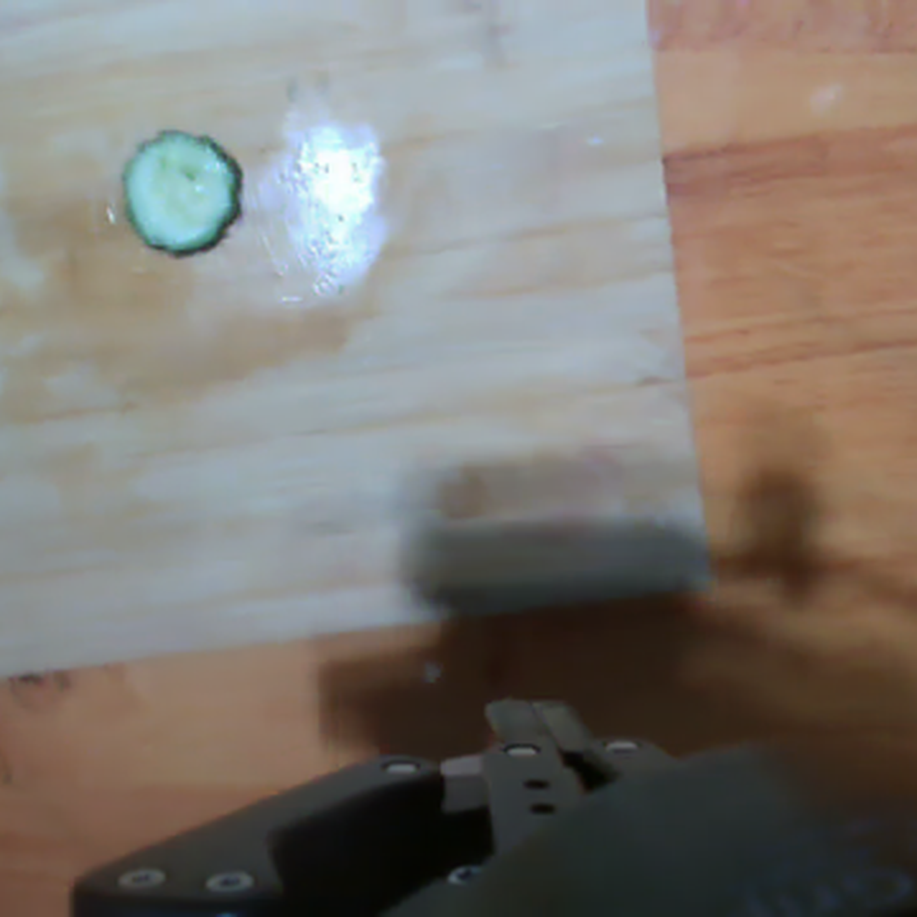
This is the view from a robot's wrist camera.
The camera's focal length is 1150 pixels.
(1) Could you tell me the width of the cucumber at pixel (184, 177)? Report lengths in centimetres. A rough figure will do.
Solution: Somewhere near 4 cm.
